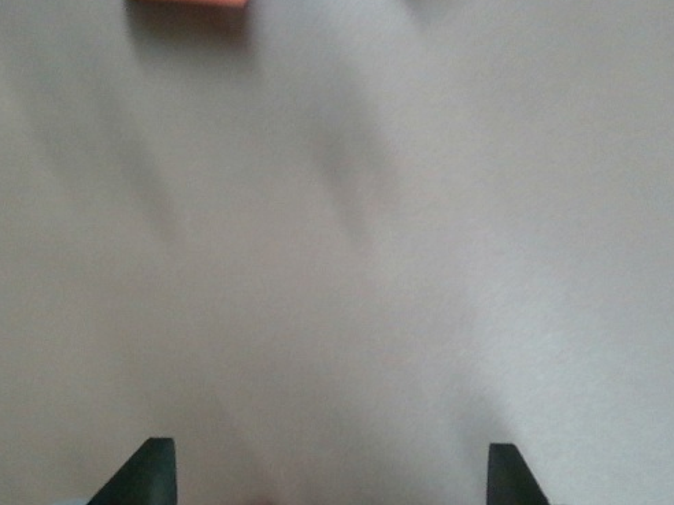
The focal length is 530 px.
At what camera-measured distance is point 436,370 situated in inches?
11.24

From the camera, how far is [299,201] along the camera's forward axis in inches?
10.75

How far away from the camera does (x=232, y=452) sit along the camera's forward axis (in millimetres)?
304

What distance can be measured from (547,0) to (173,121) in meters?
0.189

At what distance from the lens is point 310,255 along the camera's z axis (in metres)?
0.278

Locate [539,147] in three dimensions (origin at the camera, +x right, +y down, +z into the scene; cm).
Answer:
(10.0, -5.2, 26.0)

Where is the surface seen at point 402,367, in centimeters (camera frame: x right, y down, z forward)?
(3.6, 6.3, 28.7)

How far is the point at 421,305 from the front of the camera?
0.916 ft

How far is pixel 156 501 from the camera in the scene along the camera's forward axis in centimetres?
13.9

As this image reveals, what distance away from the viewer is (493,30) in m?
0.251

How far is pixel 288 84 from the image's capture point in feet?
0.861

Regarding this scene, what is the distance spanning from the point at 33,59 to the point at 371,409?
249 millimetres

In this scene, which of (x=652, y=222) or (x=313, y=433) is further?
(x=313, y=433)

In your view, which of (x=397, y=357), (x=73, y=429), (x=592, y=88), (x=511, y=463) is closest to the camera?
(x=511, y=463)

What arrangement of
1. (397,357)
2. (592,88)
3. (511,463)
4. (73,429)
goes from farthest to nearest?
(73,429), (397,357), (592,88), (511,463)

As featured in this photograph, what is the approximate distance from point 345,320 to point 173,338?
95 mm

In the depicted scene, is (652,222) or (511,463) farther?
(652,222)

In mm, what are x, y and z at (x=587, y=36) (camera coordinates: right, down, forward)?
(119, -103, 248)

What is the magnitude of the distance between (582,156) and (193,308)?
0.216 meters

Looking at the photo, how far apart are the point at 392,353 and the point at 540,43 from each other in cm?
17.2

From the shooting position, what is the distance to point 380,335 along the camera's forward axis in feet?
0.931

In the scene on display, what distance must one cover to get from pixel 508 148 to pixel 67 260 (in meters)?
0.236
